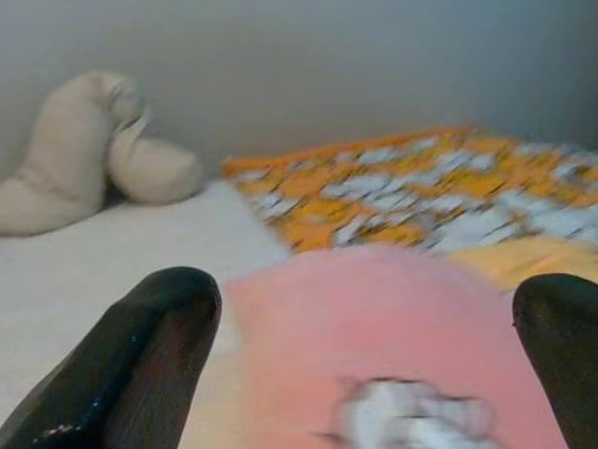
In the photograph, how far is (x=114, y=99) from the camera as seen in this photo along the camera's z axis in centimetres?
117.2

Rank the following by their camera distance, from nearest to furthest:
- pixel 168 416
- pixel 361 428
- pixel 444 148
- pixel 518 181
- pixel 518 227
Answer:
pixel 168 416 < pixel 361 428 < pixel 518 227 < pixel 518 181 < pixel 444 148

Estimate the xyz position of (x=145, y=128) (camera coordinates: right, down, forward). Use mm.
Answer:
(-379, -239, 1231)

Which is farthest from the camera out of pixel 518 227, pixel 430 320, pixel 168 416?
pixel 518 227

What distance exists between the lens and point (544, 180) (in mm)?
977

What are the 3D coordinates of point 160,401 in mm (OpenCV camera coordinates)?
(-22, 28, 75)

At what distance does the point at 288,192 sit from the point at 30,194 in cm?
59.0

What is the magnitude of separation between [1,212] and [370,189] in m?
0.829

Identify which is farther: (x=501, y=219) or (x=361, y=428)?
(x=501, y=219)

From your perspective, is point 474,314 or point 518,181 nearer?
point 474,314

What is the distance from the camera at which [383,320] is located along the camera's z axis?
309mm

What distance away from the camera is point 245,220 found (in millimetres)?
1019

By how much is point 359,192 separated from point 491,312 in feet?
2.484

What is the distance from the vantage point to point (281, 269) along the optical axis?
471mm

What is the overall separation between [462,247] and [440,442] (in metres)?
0.536

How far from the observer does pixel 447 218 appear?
0.851 metres

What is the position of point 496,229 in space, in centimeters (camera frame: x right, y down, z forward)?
(33.0, 0.9, 77.4)

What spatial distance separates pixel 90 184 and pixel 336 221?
0.648m

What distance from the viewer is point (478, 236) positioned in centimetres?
75.9

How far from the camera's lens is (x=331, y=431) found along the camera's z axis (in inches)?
9.05

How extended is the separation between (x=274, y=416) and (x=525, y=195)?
31.58 inches

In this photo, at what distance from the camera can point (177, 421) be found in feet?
0.278

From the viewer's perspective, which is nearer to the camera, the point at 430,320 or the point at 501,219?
the point at 430,320
